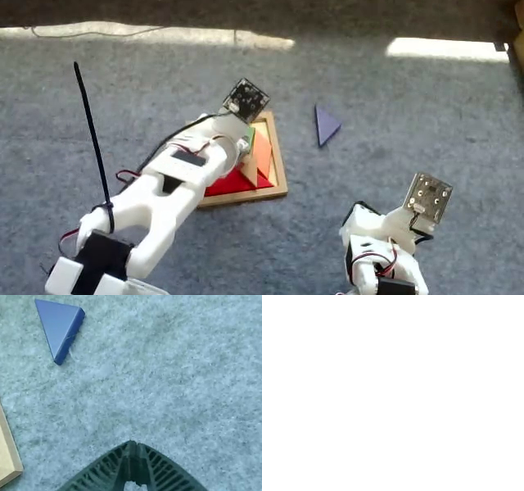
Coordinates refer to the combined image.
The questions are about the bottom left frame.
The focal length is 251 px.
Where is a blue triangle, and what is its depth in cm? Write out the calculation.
Position in the image: (60, 323)
Edges: (45, 332), (82, 320)
Apparent size = sqrt((82 - 45)**2 + (332 - 320)**2) = 39 px
True size ~ 3.0 cm
Distance from the camera = focal length * true size / apparent size = 251 * 3.0 / 39 = 19.3 cm
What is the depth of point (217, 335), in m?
0.168
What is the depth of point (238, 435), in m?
0.146
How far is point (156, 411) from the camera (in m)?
0.161
